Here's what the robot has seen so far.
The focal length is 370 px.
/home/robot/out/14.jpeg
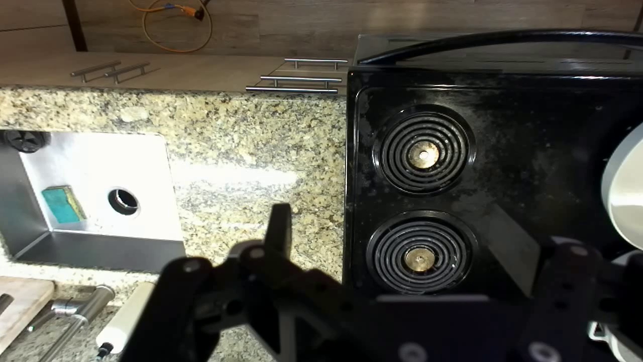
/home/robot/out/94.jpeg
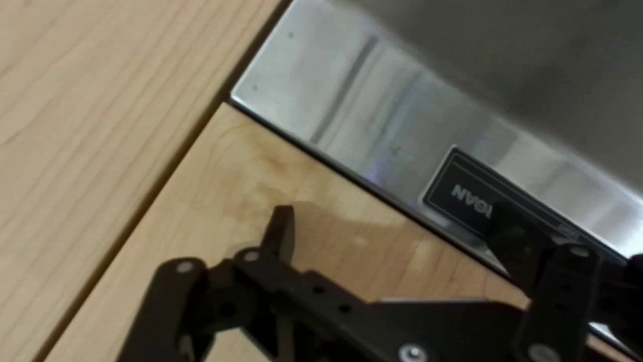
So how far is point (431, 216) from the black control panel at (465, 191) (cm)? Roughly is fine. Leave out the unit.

2

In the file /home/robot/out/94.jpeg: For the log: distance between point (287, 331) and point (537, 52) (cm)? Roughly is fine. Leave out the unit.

14

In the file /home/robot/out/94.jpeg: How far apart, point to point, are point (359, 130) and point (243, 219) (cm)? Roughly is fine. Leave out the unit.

7

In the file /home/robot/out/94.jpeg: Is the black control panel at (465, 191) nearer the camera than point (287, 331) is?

No

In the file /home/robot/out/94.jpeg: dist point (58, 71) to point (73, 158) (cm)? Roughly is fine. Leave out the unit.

4

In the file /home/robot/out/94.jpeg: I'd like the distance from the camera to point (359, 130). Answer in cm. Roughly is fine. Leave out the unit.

17

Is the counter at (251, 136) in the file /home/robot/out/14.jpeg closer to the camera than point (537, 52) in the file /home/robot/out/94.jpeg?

No

